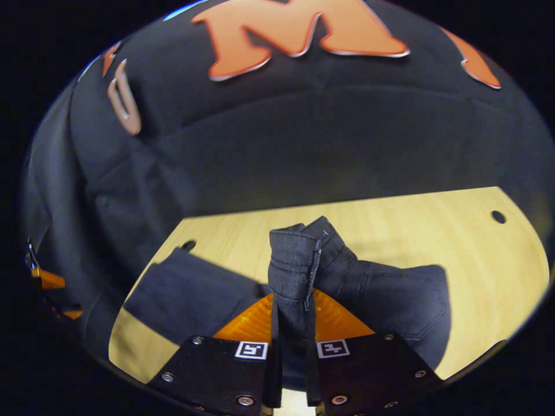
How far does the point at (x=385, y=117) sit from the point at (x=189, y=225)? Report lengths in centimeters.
61.5
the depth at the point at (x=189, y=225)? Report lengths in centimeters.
54.2
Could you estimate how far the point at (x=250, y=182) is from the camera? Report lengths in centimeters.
45.4
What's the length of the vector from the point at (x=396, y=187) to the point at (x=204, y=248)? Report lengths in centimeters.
51.2
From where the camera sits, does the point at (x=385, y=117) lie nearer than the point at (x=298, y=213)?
Yes.
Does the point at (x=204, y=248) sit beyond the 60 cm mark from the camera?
No.
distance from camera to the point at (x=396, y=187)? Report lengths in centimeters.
39.4
